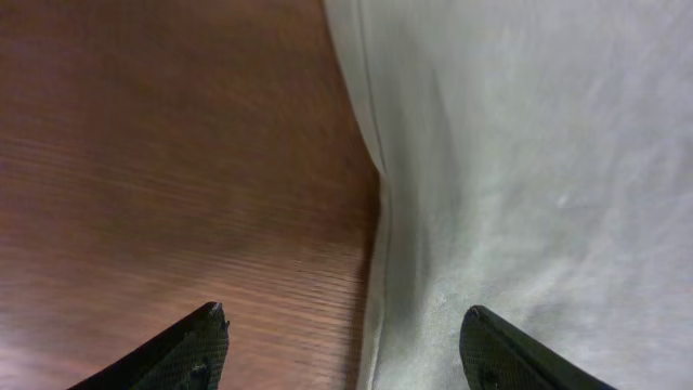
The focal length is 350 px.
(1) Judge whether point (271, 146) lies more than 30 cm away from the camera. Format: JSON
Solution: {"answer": false}
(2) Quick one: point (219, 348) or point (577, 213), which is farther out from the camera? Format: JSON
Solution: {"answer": "point (577, 213)"}
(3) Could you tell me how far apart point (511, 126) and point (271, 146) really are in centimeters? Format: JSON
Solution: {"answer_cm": 9}
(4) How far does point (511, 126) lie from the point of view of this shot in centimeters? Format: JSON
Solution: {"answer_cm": 13}
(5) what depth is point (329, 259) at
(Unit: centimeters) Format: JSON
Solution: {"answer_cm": 13}
